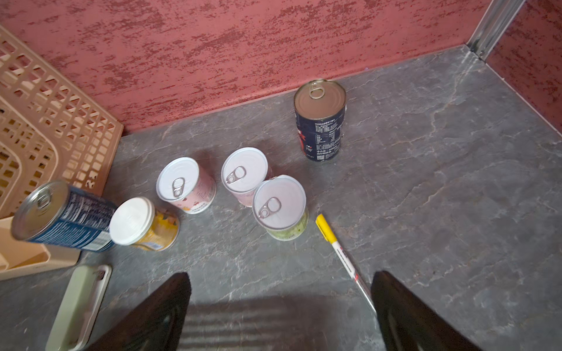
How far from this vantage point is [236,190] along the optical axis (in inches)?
11.62

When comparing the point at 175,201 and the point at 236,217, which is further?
the point at 236,217

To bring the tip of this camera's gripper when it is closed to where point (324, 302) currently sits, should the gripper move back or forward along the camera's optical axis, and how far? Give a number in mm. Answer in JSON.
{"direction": "forward", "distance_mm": 163}

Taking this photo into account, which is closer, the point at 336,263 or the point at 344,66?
the point at 336,263

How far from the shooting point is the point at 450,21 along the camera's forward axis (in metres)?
0.40

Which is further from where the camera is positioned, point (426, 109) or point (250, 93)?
point (250, 93)

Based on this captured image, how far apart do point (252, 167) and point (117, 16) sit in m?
0.33

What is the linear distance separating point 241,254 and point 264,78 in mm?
356

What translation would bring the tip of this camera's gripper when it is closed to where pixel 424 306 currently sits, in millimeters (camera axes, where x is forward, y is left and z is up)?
(-27, -50, 7)

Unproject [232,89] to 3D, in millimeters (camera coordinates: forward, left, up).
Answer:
(471, 107, 184)

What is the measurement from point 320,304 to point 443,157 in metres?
0.28

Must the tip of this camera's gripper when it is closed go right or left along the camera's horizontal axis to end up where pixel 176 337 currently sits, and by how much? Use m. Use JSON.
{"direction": "left", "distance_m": 0.045}

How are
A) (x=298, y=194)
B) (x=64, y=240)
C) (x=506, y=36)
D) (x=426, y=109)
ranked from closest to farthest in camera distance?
(x=298, y=194)
(x=64, y=240)
(x=426, y=109)
(x=506, y=36)

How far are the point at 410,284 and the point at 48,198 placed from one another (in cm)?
52.3

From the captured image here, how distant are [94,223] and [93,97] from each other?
0.30 metres

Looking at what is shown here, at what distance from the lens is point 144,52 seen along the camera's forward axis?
0.38 meters

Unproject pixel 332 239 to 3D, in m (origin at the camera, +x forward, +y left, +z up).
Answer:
(0.282, -0.079, -0.090)

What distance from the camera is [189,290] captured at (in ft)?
0.33

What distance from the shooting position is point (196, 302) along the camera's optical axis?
0.29 meters

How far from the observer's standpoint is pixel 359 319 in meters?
0.24

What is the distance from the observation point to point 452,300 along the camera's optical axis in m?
0.23

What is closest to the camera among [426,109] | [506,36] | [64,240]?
[64,240]

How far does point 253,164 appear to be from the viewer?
0.31 metres

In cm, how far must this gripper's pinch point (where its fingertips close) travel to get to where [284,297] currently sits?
20.7

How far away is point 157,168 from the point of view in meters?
0.43

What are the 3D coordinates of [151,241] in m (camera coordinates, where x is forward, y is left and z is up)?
(0.303, 0.194, -0.100)

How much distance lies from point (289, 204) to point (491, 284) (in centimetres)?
25.4
